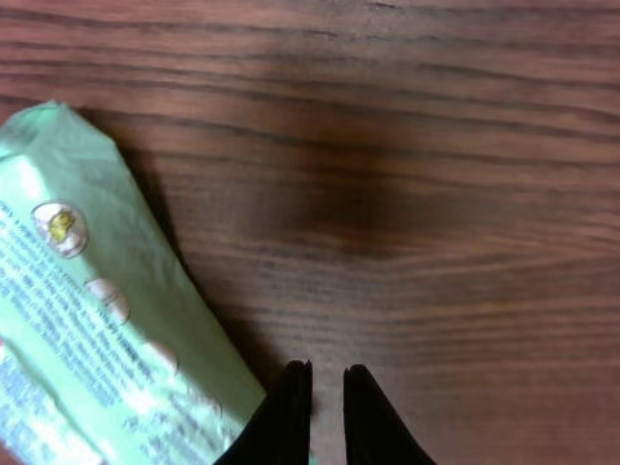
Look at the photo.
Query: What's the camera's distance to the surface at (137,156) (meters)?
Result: 0.119 meters
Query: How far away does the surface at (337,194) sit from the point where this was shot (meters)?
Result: 0.119 meters
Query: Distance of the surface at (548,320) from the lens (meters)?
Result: 0.127 meters
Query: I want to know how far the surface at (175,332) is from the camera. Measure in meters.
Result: 0.114 meters
